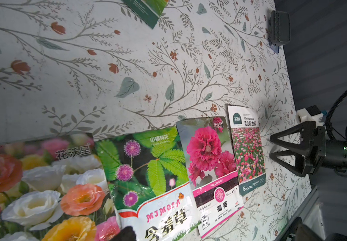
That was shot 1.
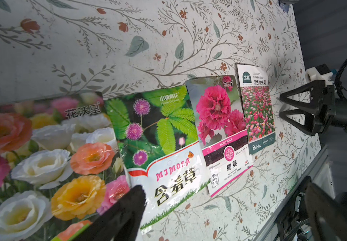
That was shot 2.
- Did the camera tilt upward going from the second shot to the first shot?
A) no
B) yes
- B)
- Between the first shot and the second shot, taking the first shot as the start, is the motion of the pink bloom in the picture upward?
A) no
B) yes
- B)
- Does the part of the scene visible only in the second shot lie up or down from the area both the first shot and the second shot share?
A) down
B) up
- A)
